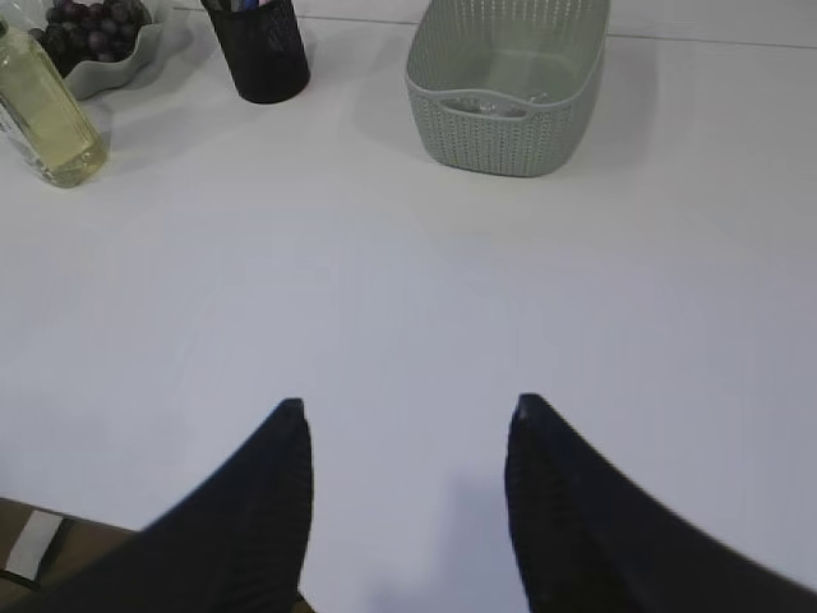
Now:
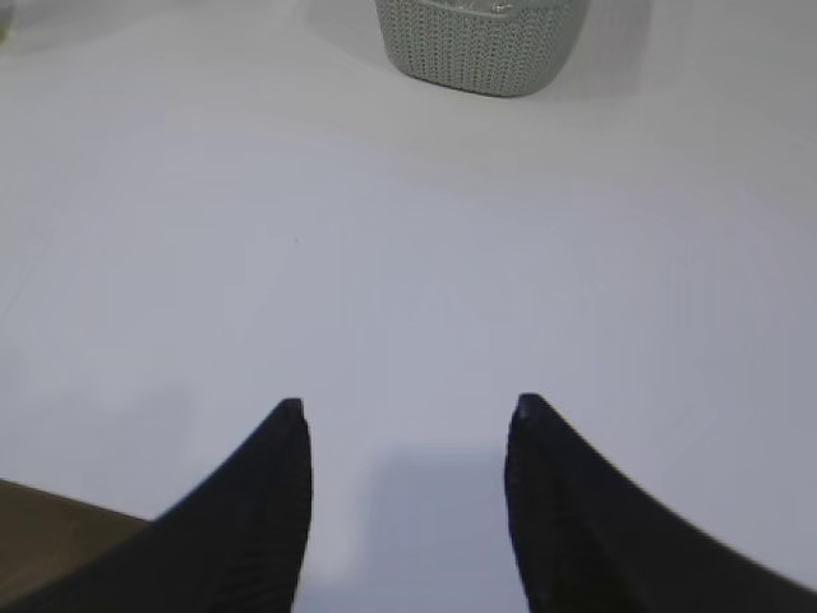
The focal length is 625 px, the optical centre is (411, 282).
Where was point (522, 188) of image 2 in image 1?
[548, 259]
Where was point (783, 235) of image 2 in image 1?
[782, 288]
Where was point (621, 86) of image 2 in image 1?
[630, 159]
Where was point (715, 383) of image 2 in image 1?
[726, 426]
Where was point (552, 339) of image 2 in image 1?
[581, 394]
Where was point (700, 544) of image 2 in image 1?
on the gripper
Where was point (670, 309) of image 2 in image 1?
[684, 362]
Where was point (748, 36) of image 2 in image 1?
[746, 101]
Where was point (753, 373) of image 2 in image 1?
[759, 415]
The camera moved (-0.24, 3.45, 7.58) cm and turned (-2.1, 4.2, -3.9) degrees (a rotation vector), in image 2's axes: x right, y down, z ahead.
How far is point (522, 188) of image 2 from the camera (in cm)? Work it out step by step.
In image 1: (548, 259)
Lens distortion: small
Without the rotation = (548, 259) rotated by (2.1, -4.2, 3.9) degrees = (503, 244)
Shift in y = 244 - 188 = 56 px
Pixels from centre = 244 - 282 = -38 px
Depth = (focal length * move down - pixels from centre * move ahead) / shift = (625 * 3.45 - (-38) * 7.58) / 56 = (2156.25 - (-288.04)) / 56 = 2444.29 / 56 = 43.6 cm
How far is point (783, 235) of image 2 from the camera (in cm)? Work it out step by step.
In image 1: (782, 288)
Lens distortion: small
Without the rotation = (782, 288) rotated by (2.1, -4.2, 3.9) degrees = (722, 288)
Shift in x = 722 - 783 = -61 px
Pixels from centre = 722 - 411 = 311 px
Depth = (focal length * move right - pixels from centre * move ahead) / shift = (625 * (-0.24) - 311 * 7.58) / (-61) = (-150 - 2357.38) / (-61) = -2507.38 / (-61) = 41.1 cm
